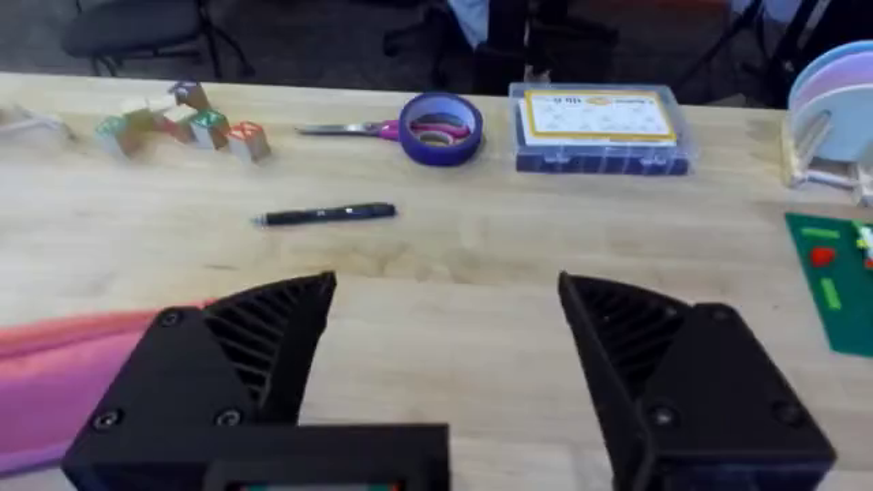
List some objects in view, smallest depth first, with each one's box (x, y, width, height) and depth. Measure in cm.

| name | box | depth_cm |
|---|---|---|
| pink fabric | [0, 311, 157, 162] | 31.0 |
| red toy brick | [810, 247, 26, 20] | 46.3 |
| pastel plate | [788, 52, 85, 58] | 49.8 |
| pastel plate | [790, 83, 83, 79] | 49.8 |
| black pen | [252, 202, 144, 24] | 50.8 |
| pastel plate | [788, 41, 85, 64] | 51.8 |
| clear plastic box | [509, 83, 189, 93] | 53.6 |
| wooden letter block | [228, 121, 42, 41] | 55.1 |
| purple tape roll | [398, 93, 85, 73] | 55.3 |
| wooden letter block | [95, 116, 44, 44] | 55.9 |
| wooden letter block | [191, 109, 38, 40] | 56.8 |
| wooden letter block | [161, 105, 37, 38] | 57.4 |
| wooden letter block | [121, 98, 33, 33] | 58.9 |
| pink scissors | [296, 120, 175, 25] | 59.6 |
| wooden letter block | [169, 82, 41, 28] | 62.5 |
| black chair | [382, 0, 236, 94] | 143.2 |
| black chair | [61, 0, 193, 79] | 177.1 |

